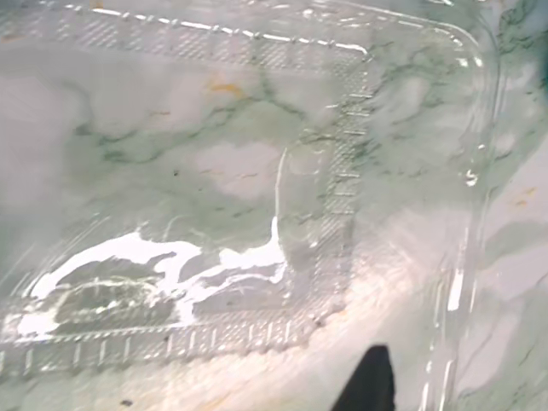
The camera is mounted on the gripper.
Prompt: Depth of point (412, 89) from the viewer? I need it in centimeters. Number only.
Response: 19

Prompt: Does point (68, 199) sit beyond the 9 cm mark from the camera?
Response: yes

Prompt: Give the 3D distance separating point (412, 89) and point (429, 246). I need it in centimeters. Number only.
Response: 5

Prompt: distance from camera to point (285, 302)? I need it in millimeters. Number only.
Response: 206

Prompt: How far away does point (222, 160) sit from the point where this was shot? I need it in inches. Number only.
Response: 7

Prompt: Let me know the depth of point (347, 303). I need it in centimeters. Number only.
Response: 21

